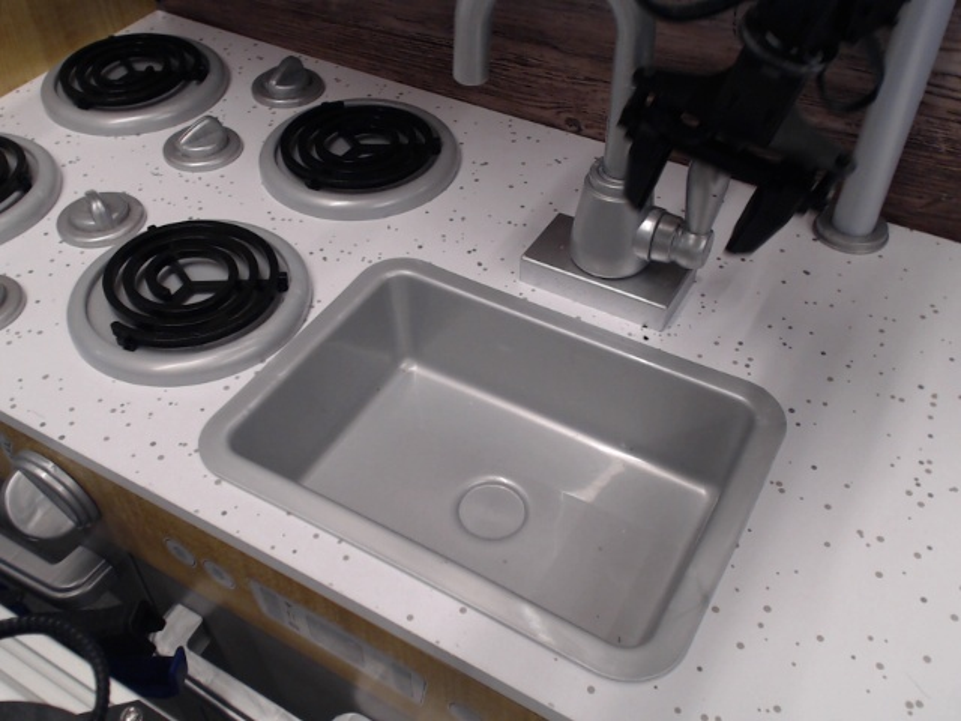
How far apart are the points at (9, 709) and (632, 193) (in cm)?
32.7
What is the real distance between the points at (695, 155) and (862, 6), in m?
0.106
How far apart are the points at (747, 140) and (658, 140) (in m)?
0.039
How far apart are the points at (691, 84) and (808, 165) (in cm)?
6.3
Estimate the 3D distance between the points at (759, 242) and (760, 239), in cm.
0.2
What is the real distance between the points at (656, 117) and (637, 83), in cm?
1.9
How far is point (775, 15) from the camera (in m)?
0.348
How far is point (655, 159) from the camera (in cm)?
41.6
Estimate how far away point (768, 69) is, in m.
0.353
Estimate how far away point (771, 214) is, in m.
0.413
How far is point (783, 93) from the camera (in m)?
0.368
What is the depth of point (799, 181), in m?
0.403
